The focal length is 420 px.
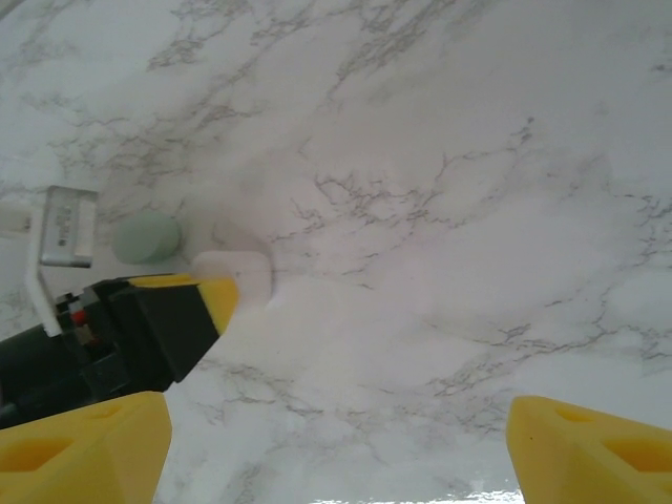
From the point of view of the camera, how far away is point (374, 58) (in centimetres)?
29.1

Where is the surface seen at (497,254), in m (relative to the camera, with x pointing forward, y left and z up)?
(0.251, -0.098, 0.000)

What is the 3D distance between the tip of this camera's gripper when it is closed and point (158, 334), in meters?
0.170

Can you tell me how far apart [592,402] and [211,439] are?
0.271 metres

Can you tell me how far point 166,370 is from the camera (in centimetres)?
23.7

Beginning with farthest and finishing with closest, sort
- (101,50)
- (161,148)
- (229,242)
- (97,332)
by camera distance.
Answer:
(101,50) → (161,148) → (229,242) → (97,332)

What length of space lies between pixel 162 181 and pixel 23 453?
331mm

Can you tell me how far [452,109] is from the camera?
0.267 m

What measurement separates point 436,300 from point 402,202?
0.225ft

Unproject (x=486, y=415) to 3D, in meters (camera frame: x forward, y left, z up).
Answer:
(0.248, -0.091, -0.096)

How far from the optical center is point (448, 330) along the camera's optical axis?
260mm

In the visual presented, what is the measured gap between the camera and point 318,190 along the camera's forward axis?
30.3cm

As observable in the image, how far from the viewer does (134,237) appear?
342 mm

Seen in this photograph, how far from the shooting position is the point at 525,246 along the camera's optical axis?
245 mm

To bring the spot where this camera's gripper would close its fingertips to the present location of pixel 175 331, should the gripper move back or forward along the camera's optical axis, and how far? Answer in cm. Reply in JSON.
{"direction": "forward", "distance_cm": 14.5}

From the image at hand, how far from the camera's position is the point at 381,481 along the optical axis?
27.2 centimetres

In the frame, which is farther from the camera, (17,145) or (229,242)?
(17,145)

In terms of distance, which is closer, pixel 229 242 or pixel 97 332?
pixel 97 332

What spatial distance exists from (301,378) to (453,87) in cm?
22.5

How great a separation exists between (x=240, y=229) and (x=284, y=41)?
15.2 cm

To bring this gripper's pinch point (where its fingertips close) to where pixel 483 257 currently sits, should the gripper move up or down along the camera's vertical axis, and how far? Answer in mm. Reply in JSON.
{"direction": "up", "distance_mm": 34}

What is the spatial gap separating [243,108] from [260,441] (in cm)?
26.2

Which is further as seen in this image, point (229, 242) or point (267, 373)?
point (229, 242)

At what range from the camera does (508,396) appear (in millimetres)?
244

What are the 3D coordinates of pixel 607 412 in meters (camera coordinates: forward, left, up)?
(0.223, -0.147, -0.085)

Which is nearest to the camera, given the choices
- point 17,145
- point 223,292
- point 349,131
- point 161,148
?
point 223,292

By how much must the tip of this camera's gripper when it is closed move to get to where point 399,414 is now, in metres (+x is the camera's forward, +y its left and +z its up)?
(0.176, -0.041, -0.068)
